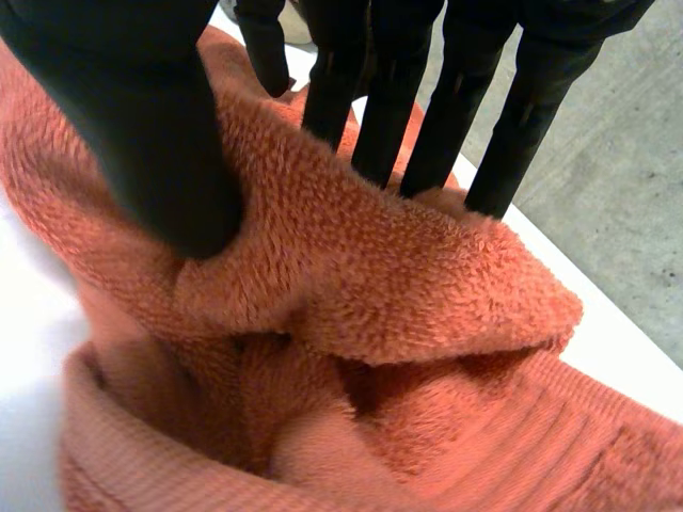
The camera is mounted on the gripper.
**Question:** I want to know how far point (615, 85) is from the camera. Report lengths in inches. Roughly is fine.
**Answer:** 23 inches

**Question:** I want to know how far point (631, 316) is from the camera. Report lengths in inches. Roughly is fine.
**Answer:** 23 inches

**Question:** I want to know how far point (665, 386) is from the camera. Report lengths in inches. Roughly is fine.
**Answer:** 17 inches

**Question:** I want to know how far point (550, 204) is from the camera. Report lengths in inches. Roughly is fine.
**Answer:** 25 inches

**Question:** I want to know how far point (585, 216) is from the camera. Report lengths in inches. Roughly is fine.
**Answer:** 24 inches

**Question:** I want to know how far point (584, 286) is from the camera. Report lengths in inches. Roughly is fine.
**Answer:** 22 inches

